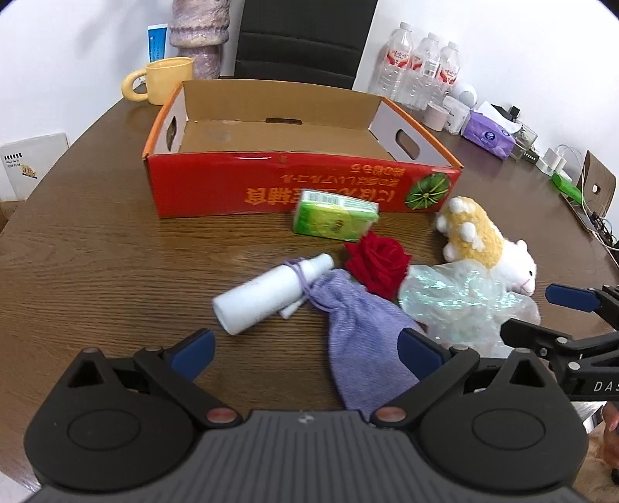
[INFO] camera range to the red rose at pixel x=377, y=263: 21.9 cm.
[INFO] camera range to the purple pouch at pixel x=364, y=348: 18.7 cm.
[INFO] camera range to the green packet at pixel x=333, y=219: 24.2 cm.
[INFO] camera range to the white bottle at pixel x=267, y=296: 19.3 cm.
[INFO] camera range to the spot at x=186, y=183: 23.0 cm.
